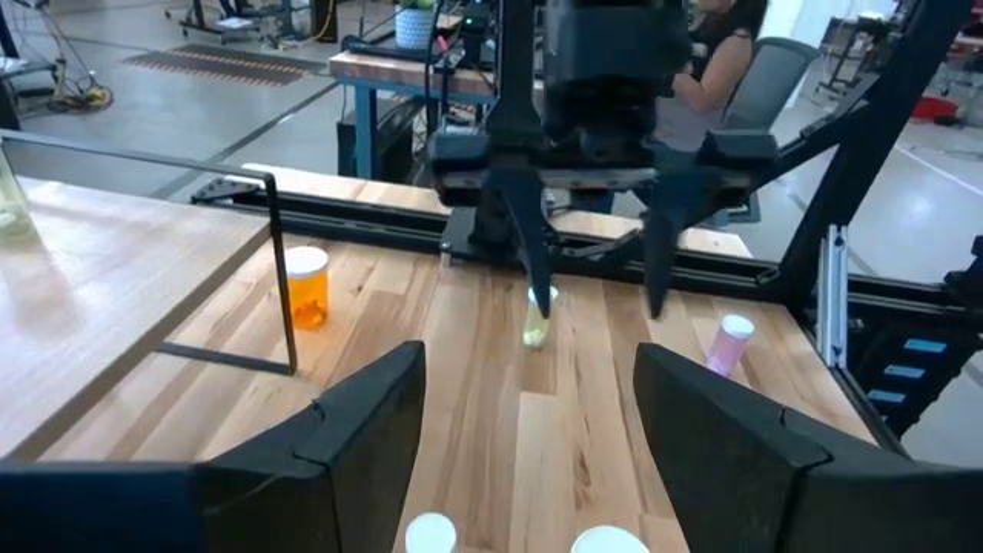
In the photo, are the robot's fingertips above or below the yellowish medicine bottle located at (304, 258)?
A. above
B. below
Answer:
B. below
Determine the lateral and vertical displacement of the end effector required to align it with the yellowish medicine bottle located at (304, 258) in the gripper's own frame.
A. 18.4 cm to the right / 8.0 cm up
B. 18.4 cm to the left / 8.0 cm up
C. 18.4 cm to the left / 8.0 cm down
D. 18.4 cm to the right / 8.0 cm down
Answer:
C. 18.4 cm to the left / 8.0 cm down
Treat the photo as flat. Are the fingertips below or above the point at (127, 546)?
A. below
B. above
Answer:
B. above
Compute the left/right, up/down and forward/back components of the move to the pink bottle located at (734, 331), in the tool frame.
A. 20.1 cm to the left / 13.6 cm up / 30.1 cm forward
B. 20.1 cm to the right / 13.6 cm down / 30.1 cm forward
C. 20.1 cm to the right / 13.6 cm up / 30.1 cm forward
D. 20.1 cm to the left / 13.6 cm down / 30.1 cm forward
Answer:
B. 20.1 cm to the right / 13.6 cm down / 30.1 cm forward
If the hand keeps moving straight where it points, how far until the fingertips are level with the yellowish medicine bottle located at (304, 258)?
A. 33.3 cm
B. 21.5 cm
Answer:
A. 33.3 cm
